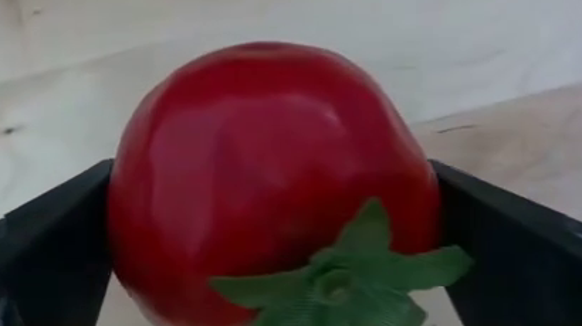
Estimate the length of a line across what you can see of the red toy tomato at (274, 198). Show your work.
True span ≈ 6.1 cm
Endpoints: (108, 198), (437, 198)
Span in the image = 437 − 108 = 329 px
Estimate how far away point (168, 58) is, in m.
0.146
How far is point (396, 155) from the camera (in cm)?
7.7
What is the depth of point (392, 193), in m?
0.075
